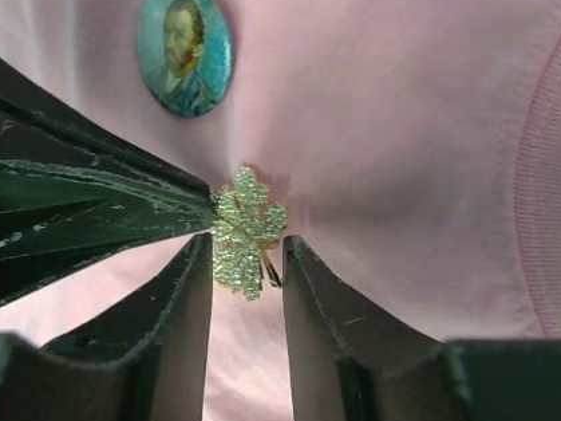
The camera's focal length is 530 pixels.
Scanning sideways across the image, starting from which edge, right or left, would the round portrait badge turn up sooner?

left

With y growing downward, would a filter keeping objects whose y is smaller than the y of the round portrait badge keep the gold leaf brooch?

no

